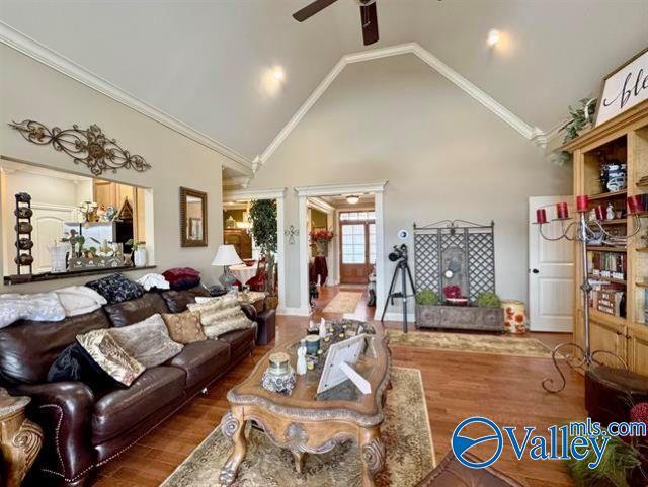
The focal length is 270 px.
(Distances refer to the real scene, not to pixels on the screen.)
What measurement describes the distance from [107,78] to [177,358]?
8.80 ft

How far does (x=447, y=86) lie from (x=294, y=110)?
257 centimetres

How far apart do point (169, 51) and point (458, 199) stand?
14.2 ft

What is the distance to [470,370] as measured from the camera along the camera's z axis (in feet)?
9.50

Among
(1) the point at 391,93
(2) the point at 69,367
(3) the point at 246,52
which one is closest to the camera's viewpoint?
(2) the point at 69,367

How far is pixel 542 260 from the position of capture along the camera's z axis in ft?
13.2

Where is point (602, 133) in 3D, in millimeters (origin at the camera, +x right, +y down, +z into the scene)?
(2470, -977, 2416)

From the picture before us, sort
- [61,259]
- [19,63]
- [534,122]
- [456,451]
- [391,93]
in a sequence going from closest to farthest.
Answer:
[456,451] < [19,63] < [61,259] < [534,122] < [391,93]

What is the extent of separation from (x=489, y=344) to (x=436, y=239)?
174 cm

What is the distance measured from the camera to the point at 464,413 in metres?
2.16

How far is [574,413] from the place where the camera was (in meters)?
2.14

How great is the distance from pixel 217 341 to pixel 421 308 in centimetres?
302

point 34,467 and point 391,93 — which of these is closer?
point 34,467

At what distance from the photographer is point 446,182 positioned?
14.9 ft

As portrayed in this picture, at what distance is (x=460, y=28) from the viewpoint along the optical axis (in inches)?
134

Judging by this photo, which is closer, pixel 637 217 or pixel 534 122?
pixel 637 217

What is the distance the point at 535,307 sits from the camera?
161 inches

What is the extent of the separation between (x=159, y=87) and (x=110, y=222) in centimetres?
159

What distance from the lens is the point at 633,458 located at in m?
1.32

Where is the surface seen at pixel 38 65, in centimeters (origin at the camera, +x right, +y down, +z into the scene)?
(-228, -143, 219)

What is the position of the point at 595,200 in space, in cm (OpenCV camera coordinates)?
(280, -44, 281)

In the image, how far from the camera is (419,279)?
15.3 feet
